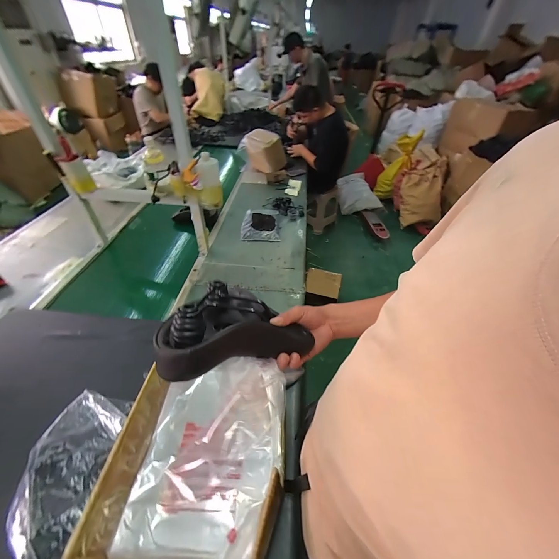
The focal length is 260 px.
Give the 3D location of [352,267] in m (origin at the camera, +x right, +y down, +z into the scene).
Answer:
(0.667, -0.111, 2.339)

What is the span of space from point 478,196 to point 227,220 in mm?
1334

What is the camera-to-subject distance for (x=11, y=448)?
0.878 metres

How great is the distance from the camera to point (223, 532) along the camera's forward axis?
515 millimetres

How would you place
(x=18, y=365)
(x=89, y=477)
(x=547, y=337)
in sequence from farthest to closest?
(x=18, y=365)
(x=89, y=477)
(x=547, y=337)

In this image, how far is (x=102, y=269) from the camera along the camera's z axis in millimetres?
1356

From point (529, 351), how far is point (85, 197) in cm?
148.8

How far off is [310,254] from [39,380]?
6.463 feet

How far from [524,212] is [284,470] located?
0.666 meters

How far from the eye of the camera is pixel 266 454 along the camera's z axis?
1.952 feet

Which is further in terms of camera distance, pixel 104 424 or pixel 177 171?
pixel 177 171

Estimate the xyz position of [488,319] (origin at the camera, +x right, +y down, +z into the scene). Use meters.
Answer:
(0.144, 0.027, 0.176)

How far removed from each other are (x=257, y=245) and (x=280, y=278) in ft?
0.915

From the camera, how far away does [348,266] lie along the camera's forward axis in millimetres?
2347

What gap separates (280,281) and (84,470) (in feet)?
2.784

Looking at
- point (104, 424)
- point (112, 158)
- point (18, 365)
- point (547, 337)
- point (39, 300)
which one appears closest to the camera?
point (547, 337)

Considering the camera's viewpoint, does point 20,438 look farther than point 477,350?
Yes

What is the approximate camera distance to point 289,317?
0.440 metres

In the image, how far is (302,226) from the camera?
1.483 metres

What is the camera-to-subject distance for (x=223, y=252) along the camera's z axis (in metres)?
1.268

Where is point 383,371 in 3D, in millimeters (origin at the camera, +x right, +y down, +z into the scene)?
(110, 97, 269)

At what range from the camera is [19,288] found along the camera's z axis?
3.686 ft

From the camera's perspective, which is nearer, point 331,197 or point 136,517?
point 136,517
